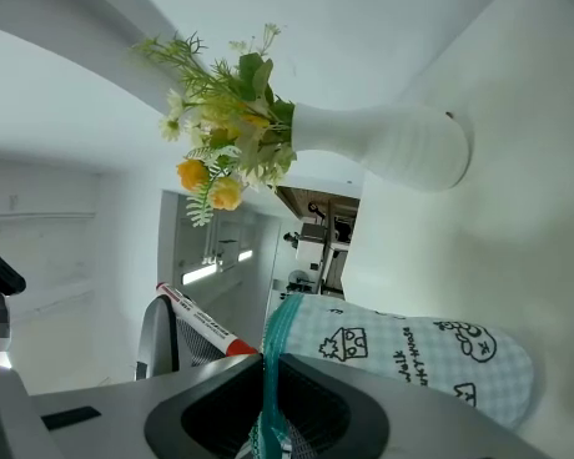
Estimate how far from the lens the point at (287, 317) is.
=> About 11 cm
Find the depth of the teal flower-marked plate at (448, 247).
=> No teal flower-marked plate in this image
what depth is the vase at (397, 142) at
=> About 18 cm
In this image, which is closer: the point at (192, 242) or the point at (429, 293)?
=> The point at (429, 293)
